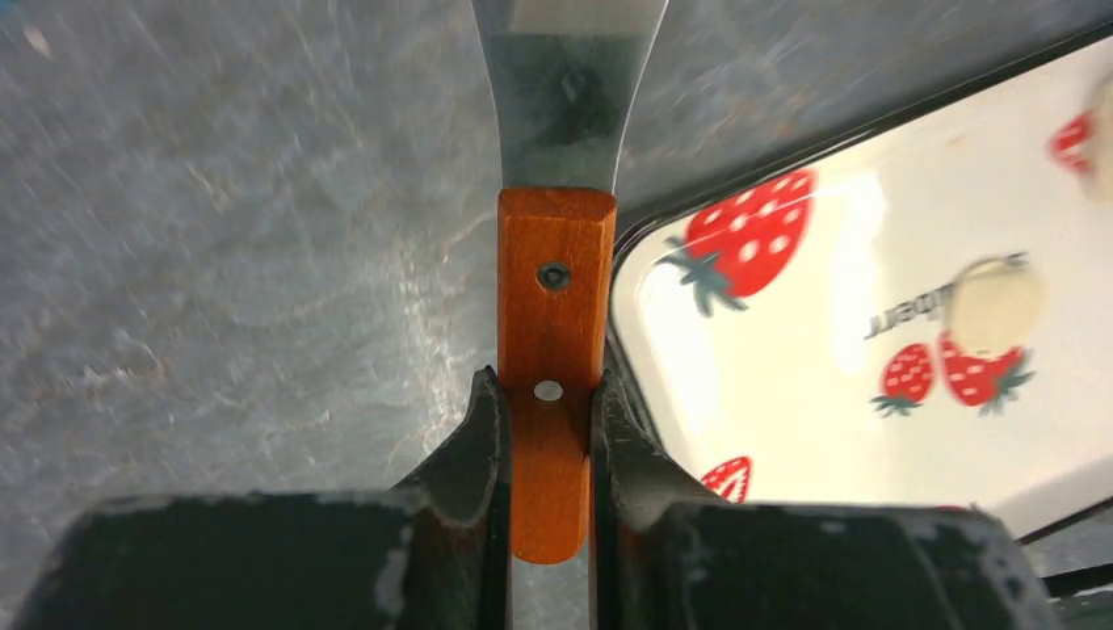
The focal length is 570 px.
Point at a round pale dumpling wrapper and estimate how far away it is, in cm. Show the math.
Pixel: (995, 309)
Endpoints: (979, 357), (1009, 262)
Apparent size = sqrt((1009 - 979)**2 + (357 - 262)**2) = 100 px
Physical size ~ 5.4 cm
Distance = focal length * physical size / apparent size = 570 * 5.4 / 100 = 30.8 cm
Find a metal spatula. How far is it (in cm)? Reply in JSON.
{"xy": [566, 46], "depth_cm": 9.9}
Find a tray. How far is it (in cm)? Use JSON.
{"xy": [817, 397], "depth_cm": 31.2}
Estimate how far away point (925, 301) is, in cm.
30.8
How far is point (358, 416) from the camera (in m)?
0.29
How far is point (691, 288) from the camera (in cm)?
29.1
